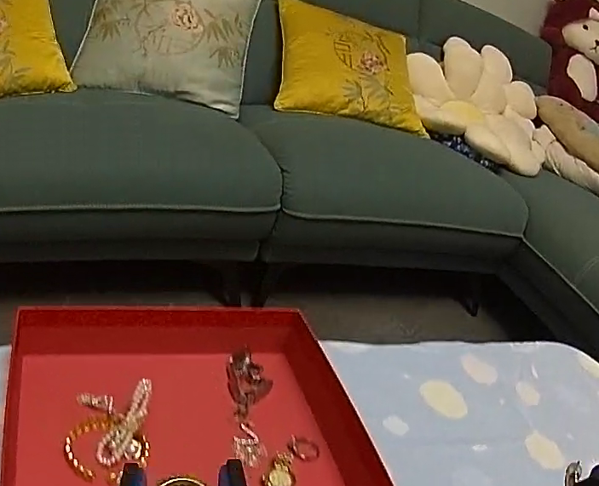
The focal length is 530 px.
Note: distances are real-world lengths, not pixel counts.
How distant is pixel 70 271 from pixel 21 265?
0.402ft

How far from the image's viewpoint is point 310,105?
4.357ft

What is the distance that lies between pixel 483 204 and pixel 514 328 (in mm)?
476

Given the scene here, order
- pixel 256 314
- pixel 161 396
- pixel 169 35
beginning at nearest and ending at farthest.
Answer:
pixel 161 396 → pixel 256 314 → pixel 169 35

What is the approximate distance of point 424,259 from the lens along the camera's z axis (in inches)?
47.55

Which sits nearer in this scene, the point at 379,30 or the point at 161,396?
the point at 161,396

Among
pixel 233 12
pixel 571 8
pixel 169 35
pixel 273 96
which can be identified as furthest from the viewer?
pixel 571 8

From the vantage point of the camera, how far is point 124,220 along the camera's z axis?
877 mm

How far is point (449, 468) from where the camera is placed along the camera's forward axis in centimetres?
40.2

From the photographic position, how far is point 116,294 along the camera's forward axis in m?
1.130

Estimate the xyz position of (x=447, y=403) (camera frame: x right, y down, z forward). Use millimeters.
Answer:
(147, 145, 478)

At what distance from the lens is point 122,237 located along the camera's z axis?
897 millimetres

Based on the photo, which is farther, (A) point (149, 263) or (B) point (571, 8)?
(B) point (571, 8)

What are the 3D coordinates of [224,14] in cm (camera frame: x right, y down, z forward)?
(-15.9, -58.2, 124.2)

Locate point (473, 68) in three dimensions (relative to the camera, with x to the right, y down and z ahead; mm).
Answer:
(584, -585, 1612)

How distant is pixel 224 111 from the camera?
1250mm

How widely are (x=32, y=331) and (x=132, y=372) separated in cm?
8.8

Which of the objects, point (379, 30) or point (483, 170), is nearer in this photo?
point (483, 170)

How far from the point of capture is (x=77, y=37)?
117.3 cm

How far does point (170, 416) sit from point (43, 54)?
3.383 ft

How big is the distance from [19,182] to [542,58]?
2016mm

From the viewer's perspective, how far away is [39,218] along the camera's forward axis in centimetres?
80.8

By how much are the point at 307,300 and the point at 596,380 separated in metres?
0.794
